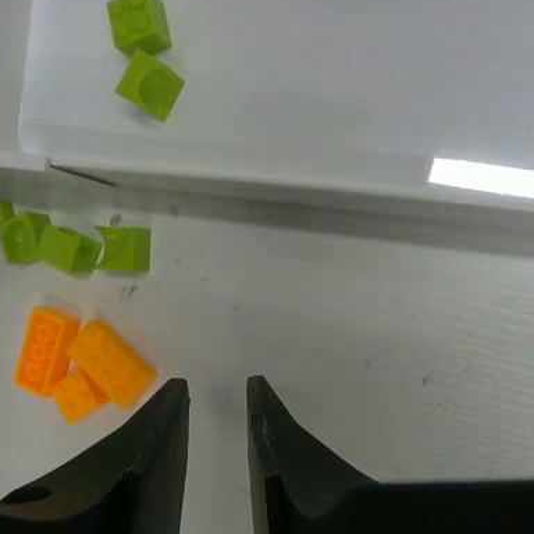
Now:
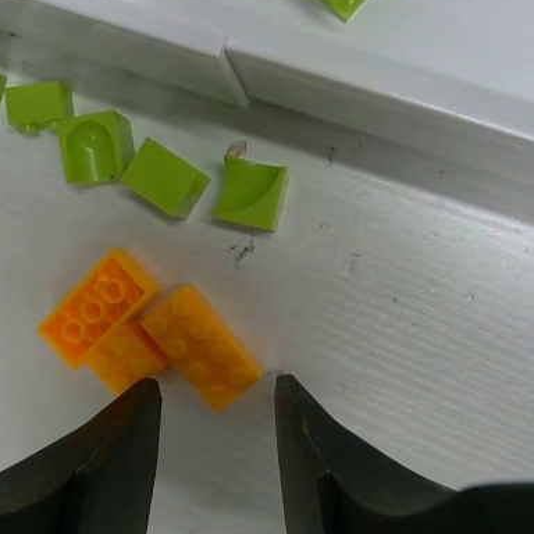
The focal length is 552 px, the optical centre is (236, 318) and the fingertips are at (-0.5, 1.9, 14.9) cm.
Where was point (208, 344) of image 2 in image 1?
[117, 362]
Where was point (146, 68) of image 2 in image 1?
[50, 180]
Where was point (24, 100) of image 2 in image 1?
out of view
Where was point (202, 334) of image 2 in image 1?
[112, 355]
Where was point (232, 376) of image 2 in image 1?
[130, 381]
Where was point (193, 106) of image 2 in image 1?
[87, 197]
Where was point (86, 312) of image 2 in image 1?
[35, 353]
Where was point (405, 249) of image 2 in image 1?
[235, 268]
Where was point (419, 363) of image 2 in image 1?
[262, 352]
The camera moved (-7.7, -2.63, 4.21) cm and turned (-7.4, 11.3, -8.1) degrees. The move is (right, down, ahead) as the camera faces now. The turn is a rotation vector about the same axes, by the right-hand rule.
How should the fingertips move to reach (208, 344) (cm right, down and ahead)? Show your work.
In image 1: (117, 362)
Lens distortion: small
Corrected for the turn = (117, 362) rotated by (7.4, -11.3, 8.1) degrees = (-4, 265)
Parallax in x = -4 − 208 = -212 px
Pixels from centre = -4 − 236 = -240 px
Depth = (focal length × move right − pixels from centre × move ahead) ÷ parallax = (552 × (-7.7) − (-240) × 4.21) ÷ (-212) = (-4250.4 − (-1010.4)) ÷ (-212) = -3240 ÷ (-212) = 15.3 cm
Right of the camera = (x − centre x) × depth ÷ focal length = (208 − 236) × 15.3 ÷ 552 = -0.8 cm
Down from the camera = (y − centre y) × depth ÷ focal length = (344 − 318) × 15.3 ÷ 552 = 0.7 cm
From the fingertips = (right, down, depth) − fingertips = (-0.8, 0.7, 15.3) − (-0.5, 1.9, 14.9) = (-0.3, -1.2, 0.4) cm
Between the fingers? maybe
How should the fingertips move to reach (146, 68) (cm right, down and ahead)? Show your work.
In image 1: (50, 180)
Lens distortion: small
Corrected for the turn = (50, 180) rotated by (7.4, -11.3, 8.1) degrees = (-63, 47)
Parallax in x = -63 − 146 = -209 px
Pixels from centre = -63 − 236 = -299 px
Depth = (focal length × move right − pixels from centre × move ahead) ÷ parallax = (552 × (-7.7) − (-299) × 4.21) ÷ (-209) = (-4250.4 − (-1258.79)) ÷ (-209) = -2991.61 ÷ (-209) = 14.3 cm
Right of the camera = (x − centre x) × depth ÷ focal length = (146 − 236) × 14.3 ÷ 552 = -2.3 cm
Down from the camera = (y − centre y) × depth ÷ focal length = (68 − 318) × 14.3 ÷ 552 = -6.5 cm
From the fingertips = (right, down, depth) − fingertips = (-2.3, -6.5, 14.3) − (-0.5, 1.9, 14.9) = (-1.8, -8.4, -0.6) cm
Between the fingers? no
